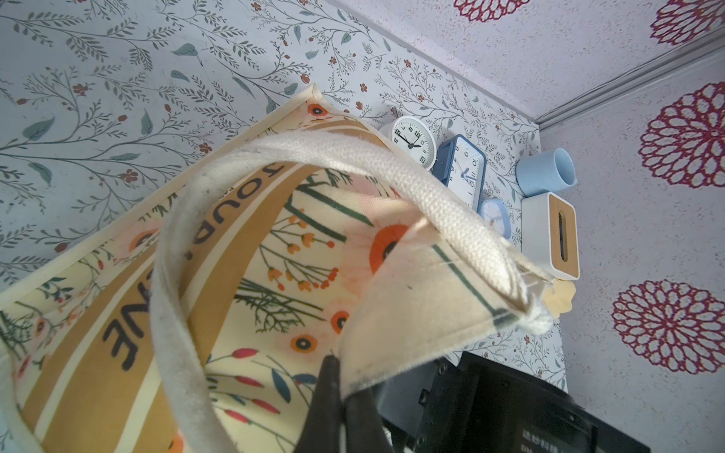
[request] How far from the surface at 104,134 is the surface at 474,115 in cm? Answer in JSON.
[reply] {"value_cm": 66.7}
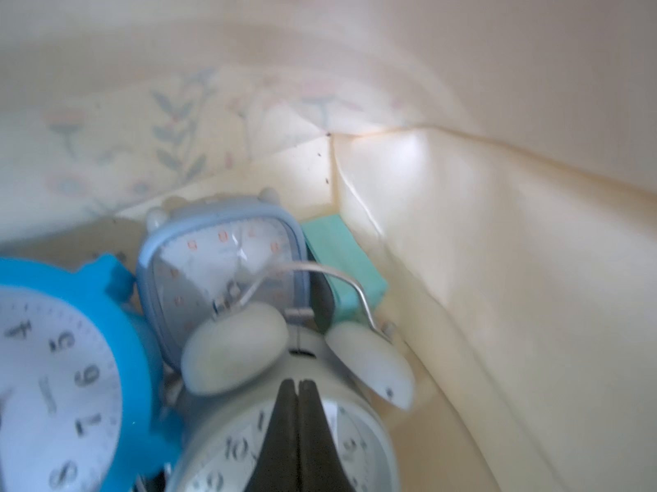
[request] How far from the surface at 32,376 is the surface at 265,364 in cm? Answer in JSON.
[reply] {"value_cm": 8.1}
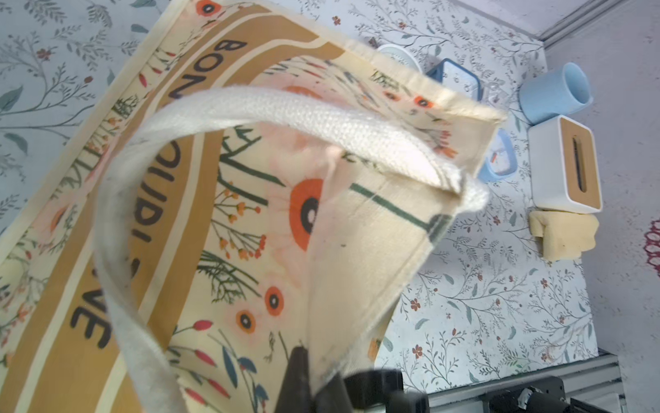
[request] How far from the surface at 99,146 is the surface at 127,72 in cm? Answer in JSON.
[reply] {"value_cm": 8.5}
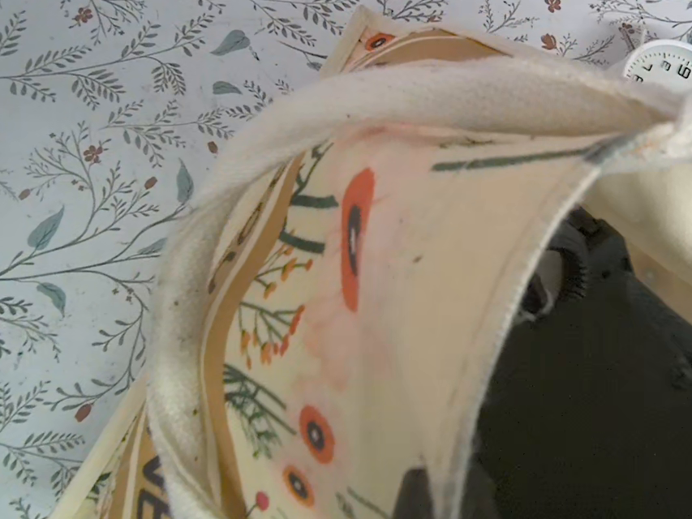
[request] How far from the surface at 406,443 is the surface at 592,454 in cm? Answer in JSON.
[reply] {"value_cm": 4.5}
